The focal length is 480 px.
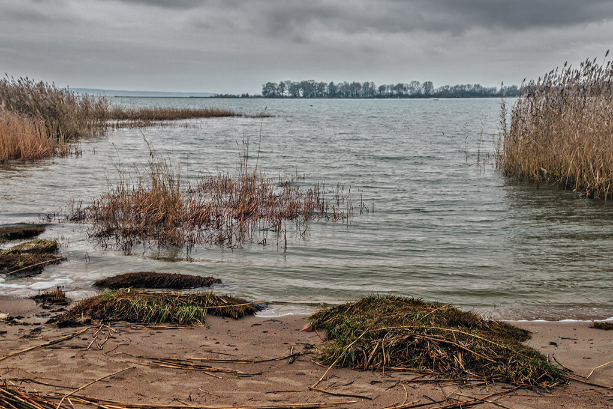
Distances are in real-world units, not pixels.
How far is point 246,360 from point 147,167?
13.2m

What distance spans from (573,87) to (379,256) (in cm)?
880

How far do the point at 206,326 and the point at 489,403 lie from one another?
106 inches

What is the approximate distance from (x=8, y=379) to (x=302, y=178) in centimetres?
1223

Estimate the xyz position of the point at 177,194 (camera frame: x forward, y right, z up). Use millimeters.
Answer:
(9312, -2530, 198)

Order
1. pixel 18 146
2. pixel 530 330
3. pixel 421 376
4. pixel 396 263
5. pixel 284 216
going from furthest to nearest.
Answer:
pixel 18 146
pixel 284 216
pixel 396 263
pixel 530 330
pixel 421 376

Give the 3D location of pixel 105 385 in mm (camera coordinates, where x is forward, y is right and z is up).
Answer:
(3102, -1333, -1204)

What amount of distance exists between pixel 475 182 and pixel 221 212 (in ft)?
28.7

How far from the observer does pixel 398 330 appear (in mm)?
3828

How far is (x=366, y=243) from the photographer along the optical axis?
337 inches

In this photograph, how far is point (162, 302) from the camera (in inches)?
191

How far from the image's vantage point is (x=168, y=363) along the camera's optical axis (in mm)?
3587

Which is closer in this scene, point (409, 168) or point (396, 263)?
point (396, 263)

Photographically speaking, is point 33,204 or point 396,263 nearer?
point 396,263

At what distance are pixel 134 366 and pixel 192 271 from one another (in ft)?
11.6

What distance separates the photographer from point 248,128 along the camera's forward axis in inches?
1469

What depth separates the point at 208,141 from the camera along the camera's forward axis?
26.7m

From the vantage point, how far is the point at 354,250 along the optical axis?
809 centimetres

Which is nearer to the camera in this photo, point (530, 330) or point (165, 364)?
point (165, 364)

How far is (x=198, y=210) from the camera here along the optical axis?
370 inches

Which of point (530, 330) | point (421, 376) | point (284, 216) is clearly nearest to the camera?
point (421, 376)

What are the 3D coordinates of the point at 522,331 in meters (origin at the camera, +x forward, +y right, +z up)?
(4.56, 2.06, -1.22)

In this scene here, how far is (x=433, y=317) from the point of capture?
4106 mm
